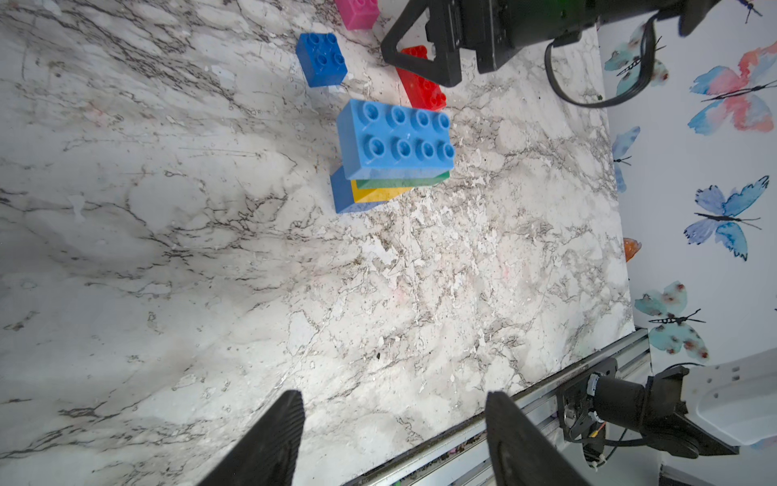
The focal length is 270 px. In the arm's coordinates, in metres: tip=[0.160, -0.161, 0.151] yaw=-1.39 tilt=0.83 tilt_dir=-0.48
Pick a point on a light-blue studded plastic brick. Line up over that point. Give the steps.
Light-blue studded plastic brick: pixel (395, 140)
Where the gripper would land: (291, 341)
Offset right in the image ≈ 0.018 m
Offset up in the image ≈ 0.108 m
Image right, in the arm's axes = (cos(yaw), sin(yaw)) = (cos(-1.39), sin(-1.39)) = (0.180, -0.984)
Image up, in the arm's axes = (-sin(yaw), cos(yaw)) = (0.984, 0.180)
Move = offset right × image right + offset up × image up = 0.018 × (0.180, -0.984) + 0.108 × (0.984, 0.180) = (0.110, 0.002) m
Goal = tip + move = (0.160, -0.161) + (0.110, 0.002) = (0.270, -0.159) m
Distance to move = √(0.110² + 0.002²) = 0.110 m
Lined up already (within 0.02 m)? 0.110 ≥ 0.02, so no
